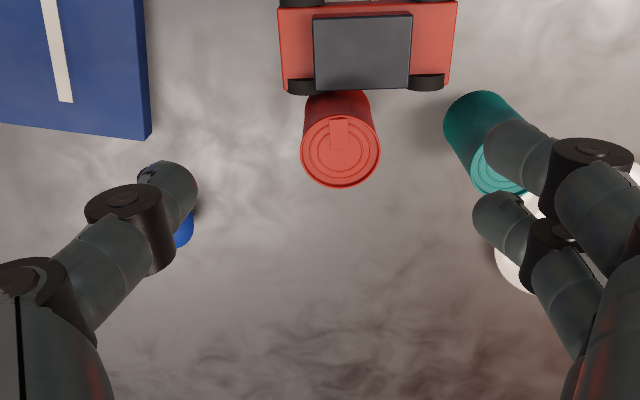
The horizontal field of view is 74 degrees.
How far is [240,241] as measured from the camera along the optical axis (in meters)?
0.479

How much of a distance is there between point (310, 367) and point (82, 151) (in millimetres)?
397

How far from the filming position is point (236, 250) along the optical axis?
1.595 ft

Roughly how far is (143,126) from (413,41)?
0.809 ft

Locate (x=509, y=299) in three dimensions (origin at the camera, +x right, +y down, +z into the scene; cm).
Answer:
(23.2, 12.2, 52.1)

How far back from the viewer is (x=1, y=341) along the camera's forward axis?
0.066m

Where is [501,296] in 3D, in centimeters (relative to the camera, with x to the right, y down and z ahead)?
(22.1, 11.8, 51.9)

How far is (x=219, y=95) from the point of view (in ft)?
1.284

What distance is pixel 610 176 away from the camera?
8.5 cm

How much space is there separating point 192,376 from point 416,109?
480 mm

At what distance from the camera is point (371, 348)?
571mm

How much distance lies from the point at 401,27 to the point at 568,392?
0.948 feet

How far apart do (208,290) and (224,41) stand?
29.5 centimetres

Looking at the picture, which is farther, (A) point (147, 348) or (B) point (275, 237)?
(A) point (147, 348)

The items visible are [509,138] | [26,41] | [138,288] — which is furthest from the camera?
[138,288]

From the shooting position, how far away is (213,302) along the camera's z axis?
52.9 cm

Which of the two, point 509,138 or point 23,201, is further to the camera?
point 23,201

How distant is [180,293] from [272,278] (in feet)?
0.385

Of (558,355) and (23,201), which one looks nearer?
(23,201)

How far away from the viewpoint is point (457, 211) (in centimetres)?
45.5

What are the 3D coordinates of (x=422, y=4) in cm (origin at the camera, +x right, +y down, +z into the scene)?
(7.9, -15.0, 32.6)

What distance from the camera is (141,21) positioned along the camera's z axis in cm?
35.1

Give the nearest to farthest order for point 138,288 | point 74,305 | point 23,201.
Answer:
1. point 74,305
2. point 23,201
3. point 138,288
